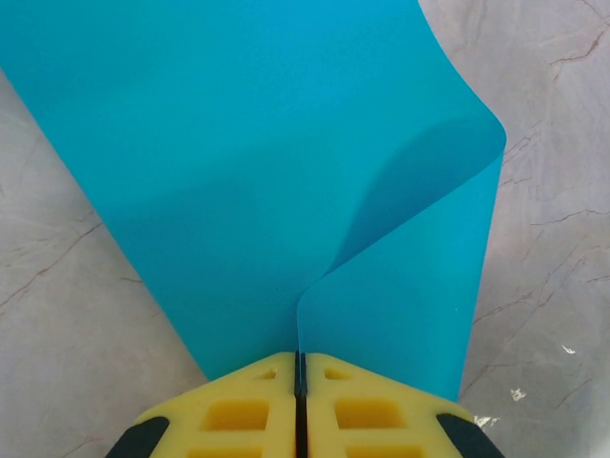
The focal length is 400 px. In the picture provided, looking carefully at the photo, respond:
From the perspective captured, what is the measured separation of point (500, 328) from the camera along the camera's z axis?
0.12 m

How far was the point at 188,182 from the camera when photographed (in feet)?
0.28

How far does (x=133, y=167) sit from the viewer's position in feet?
0.26

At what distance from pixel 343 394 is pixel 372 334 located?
3.3cm

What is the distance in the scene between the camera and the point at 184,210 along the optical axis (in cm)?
8.4

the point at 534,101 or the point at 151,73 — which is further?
the point at 534,101

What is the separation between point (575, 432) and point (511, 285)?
0.197 feet

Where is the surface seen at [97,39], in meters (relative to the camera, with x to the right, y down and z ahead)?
(-0.041, -0.037, 0.076)

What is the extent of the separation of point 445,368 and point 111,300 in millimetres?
89

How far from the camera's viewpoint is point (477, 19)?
0.12 meters

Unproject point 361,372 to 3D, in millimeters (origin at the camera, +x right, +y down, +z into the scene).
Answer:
(11, 28, 78)

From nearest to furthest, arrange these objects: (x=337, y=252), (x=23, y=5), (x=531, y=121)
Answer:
(x=23, y=5) → (x=337, y=252) → (x=531, y=121)

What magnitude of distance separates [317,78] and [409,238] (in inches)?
1.86

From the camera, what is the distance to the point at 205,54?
8.4cm

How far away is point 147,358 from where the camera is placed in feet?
0.27

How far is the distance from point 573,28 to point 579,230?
67 millimetres

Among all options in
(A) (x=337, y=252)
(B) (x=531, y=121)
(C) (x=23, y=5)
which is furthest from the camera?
(B) (x=531, y=121)

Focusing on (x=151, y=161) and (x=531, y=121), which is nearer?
(x=151, y=161)

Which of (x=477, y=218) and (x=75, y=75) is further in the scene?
(x=477, y=218)

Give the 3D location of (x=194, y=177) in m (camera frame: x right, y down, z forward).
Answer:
(-0.024, -0.011, 0.084)

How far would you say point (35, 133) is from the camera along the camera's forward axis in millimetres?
74

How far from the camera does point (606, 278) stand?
0.458 feet

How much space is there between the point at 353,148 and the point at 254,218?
31 millimetres
